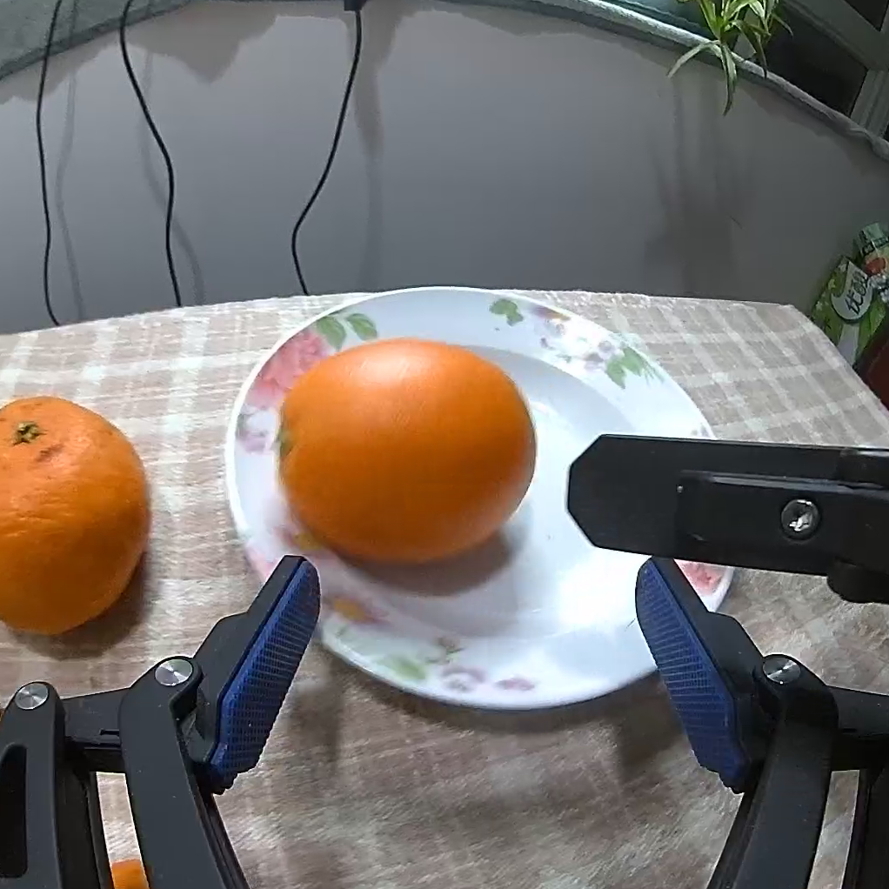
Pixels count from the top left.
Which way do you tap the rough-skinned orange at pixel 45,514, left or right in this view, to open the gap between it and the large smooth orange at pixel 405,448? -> left
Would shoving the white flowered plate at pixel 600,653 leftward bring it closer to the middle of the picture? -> yes
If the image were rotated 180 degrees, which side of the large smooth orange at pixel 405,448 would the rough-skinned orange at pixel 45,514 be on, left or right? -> right
